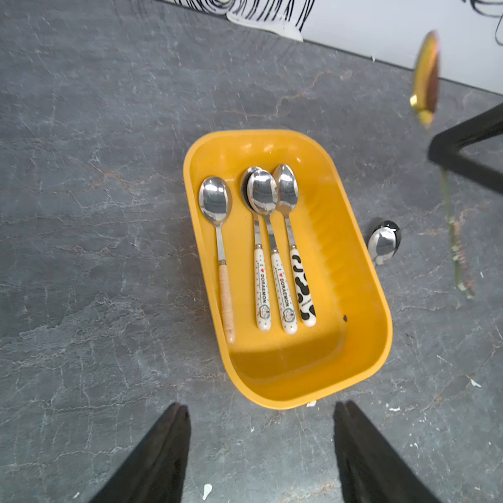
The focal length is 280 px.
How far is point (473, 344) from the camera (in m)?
0.37
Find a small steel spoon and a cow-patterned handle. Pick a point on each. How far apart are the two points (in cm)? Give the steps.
Small steel spoon: at (262, 187), depth: about 32.2 cm
Cow-patterned handle: at (298, 271), depth: about 31.6 cm
Difference across the image: about 9.8 cm
Depth difference = 32.2 - 31.6 = 0.6 cm
Distance = sqrt(difference across the image^2 + depth difference^2) = sqrt(9.8^2 + 0.6^2) = 9.8 cm
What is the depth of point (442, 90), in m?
0.56
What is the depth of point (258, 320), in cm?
28.6
